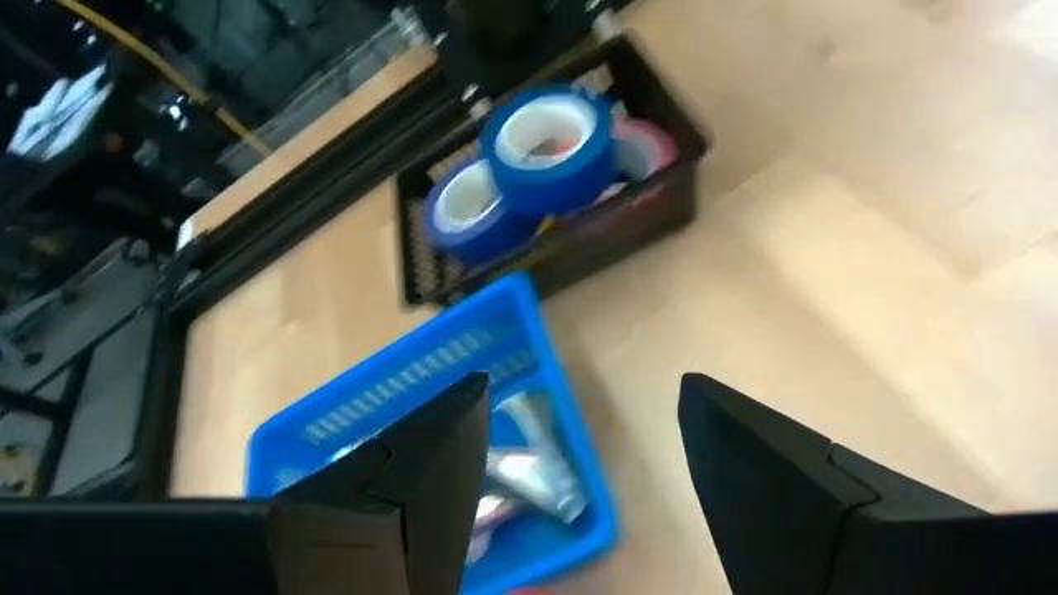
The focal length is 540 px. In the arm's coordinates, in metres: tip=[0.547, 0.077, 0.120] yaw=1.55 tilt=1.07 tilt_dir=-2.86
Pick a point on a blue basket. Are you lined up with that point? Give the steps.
Blue basket: pixel (587, 447)
Spot straight below the gripper: (720, 530)
Error right in the picture ≈ -0.026 m
Error up in the picture ≈ 0.016 m
Picture right, in the arm's axes = (cos(yaw), sin(yaw)) = (cos(1.55), sin(1.55)) = (0.021, 1.000)
Picture up, in the arm's axes = (-sin(yaw), cos(yaw)) = (-1.000, 0.021)
Move = error right * picture right + error up * picture up = -0.026 * (0.021, 1.000) + 0.016 * (-1.000, 0.021) = (-0.017, -0.026) m
New position = tip + move = (0.547, 0.077) + (-0.017, -0.026) = (0.530, 0.051) m
Length of the move = sqrt((-0.017)^2 + (-0.026)^2) = 0.031 m
Lined up (within 0.02 m)? 0.031 >= 0.02, so no
